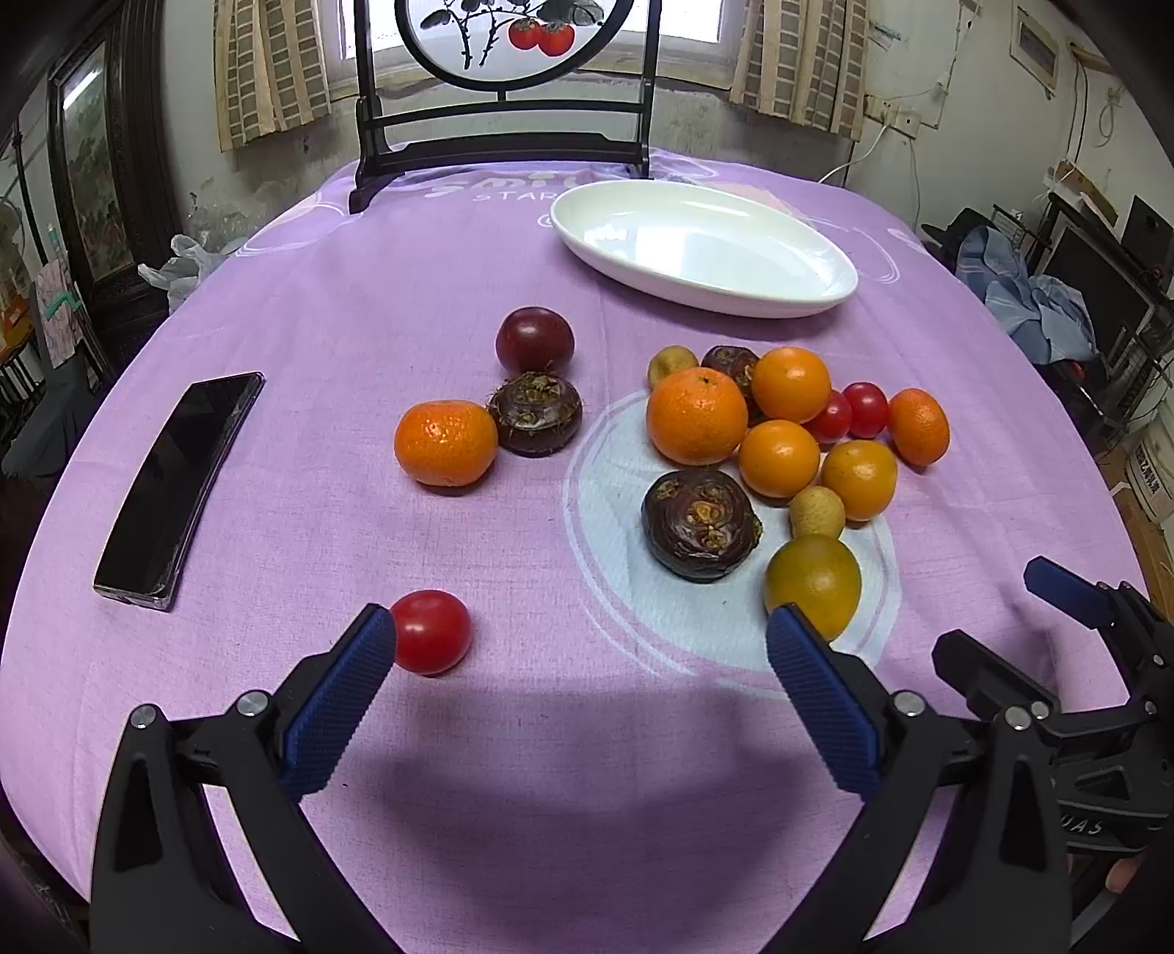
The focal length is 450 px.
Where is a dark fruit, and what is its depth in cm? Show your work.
Location: (698, 518)
Endpoints: (674, 472), (725, 574)
Apparent size = sqrt((725 - 674)**2 + (574 - 472)**2) = 114 px
Real size ~ 4.3 cm
Distance = focal length * real size / apparent size = 450 * 4.3 / 114 = 17.0 cm
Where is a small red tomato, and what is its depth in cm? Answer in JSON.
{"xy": [434, 627], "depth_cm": 13.1}
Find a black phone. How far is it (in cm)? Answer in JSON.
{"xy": [197, 419], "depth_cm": 20.1}
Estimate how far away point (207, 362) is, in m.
0.238
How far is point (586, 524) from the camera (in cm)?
18.1
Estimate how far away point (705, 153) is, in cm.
90.2
